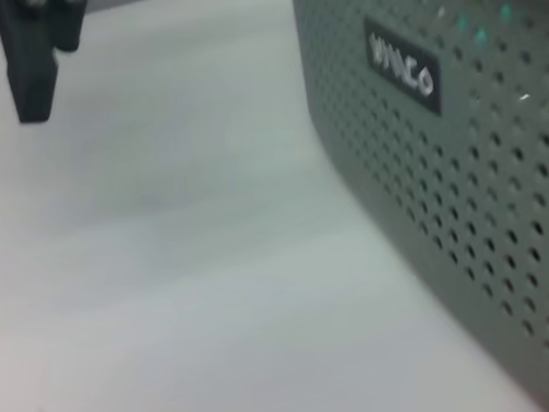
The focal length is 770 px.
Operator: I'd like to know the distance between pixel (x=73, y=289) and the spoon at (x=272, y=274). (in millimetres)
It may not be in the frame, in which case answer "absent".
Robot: absent
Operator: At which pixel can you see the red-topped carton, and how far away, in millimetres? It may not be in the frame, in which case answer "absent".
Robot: absent
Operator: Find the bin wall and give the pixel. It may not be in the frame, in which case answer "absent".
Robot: (x=483, y=136)
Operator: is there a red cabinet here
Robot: No
